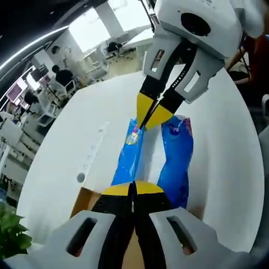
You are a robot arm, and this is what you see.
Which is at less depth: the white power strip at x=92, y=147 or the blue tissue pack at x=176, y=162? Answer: blue tissue pack
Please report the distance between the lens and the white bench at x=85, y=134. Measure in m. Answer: 0.52
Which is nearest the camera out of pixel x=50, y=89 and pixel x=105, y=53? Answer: pixel x=50, y=89
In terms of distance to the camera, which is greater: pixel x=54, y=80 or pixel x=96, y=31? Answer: pixel x=96, y=31
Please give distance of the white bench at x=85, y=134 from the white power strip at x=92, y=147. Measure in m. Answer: 0.10
